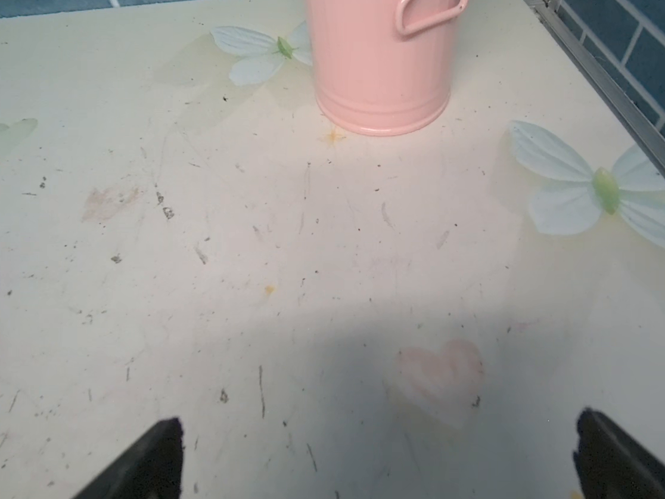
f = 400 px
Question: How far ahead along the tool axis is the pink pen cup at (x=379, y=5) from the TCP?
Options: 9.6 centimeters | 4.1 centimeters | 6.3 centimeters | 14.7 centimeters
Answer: 14.7 centimeters

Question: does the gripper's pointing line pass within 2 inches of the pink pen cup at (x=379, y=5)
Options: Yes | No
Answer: No

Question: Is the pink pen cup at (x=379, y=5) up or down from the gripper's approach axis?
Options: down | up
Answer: up

